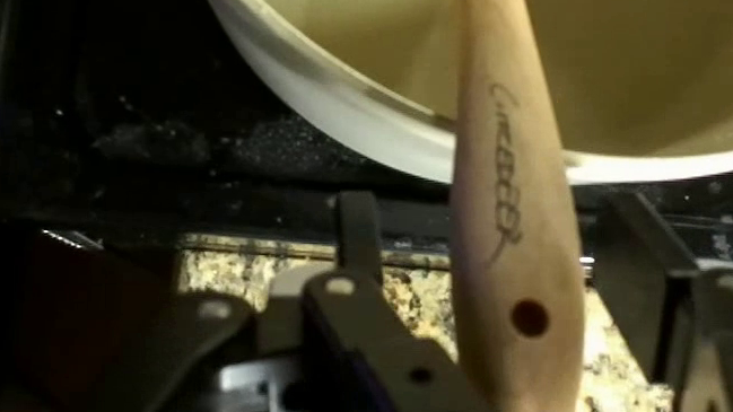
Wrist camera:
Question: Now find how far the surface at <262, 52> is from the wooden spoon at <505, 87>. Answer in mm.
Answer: 67 mm

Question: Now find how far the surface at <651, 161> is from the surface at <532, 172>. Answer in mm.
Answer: 45 mm

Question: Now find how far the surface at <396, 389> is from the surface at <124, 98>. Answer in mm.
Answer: 219 mm

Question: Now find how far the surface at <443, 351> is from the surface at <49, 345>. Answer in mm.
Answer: 1072 mm

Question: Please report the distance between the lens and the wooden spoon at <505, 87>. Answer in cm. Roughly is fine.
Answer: 17 cm

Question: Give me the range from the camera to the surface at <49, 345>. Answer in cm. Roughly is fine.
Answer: 107 cm

